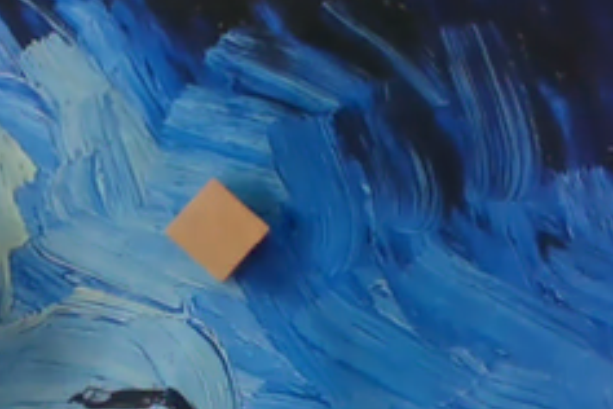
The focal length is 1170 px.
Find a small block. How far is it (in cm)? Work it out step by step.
Pixel: (215, 229)
Endpoints: (192, 258), (242, 202)
Apparent size = sqrt((242 - 192)**2 + (258 - 202)**2) = 75 px
Actual size ~ 2.9 cm
Depth = focal length * actual size / apparent size = 1170 * 2.9 / 75 = 45.2 cm
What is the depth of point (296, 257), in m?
0.478
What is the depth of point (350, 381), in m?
0.478
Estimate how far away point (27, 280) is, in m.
0.480
